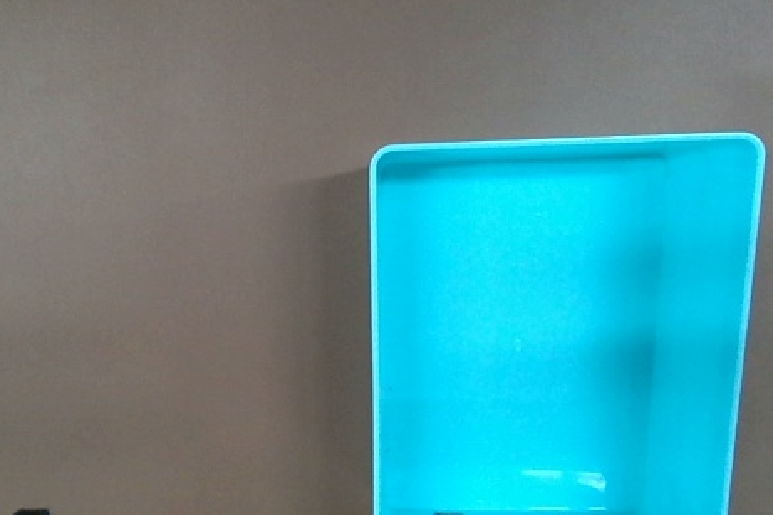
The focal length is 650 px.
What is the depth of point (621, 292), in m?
0.51
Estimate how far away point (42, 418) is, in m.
0.58
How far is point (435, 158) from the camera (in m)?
0.48
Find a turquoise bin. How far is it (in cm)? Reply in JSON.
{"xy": [560, 280], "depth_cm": 51.4}
